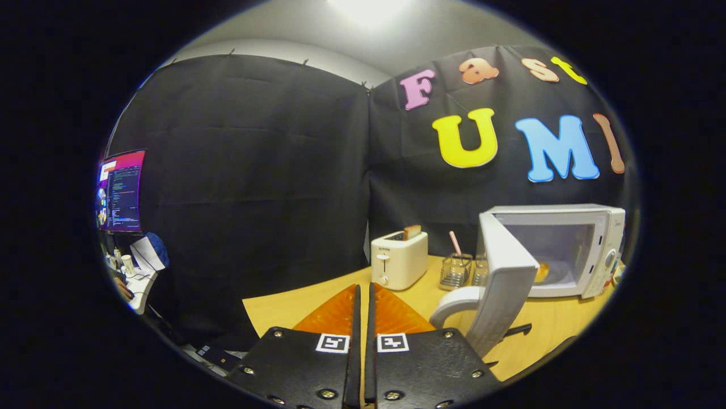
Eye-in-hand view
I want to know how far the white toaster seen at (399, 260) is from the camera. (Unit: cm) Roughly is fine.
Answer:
46 cm
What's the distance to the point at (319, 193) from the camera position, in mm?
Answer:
880 mm
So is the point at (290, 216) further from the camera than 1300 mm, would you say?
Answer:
no
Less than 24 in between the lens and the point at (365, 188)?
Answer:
no
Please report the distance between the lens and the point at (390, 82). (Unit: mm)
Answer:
955 mm
